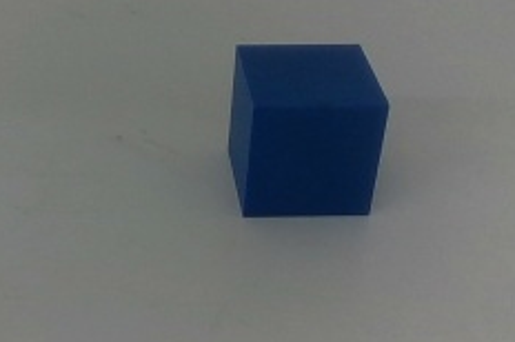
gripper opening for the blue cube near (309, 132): 62mm
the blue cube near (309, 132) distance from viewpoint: 377mm
